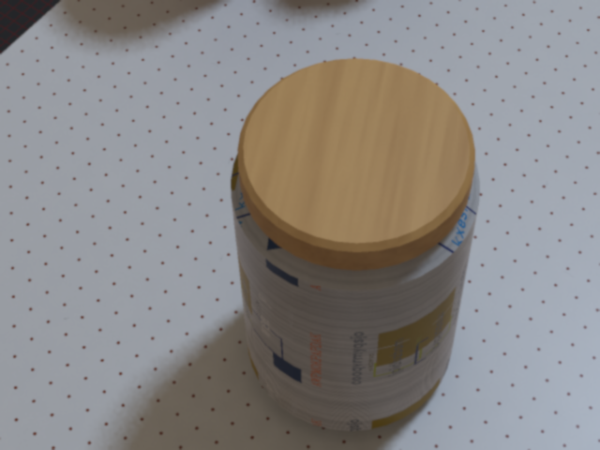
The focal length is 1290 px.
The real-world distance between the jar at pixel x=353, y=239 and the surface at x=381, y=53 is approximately 9 in.
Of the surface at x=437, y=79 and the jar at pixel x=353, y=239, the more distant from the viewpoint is the surface at x=437, y=79.
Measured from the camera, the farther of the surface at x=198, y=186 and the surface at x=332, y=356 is the surface at x=198, y=186.
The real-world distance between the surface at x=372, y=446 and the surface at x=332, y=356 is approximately 3 in.
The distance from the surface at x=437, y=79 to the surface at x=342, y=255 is 9 in.
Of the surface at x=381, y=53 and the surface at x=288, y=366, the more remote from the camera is the surface at x=381, y=53.
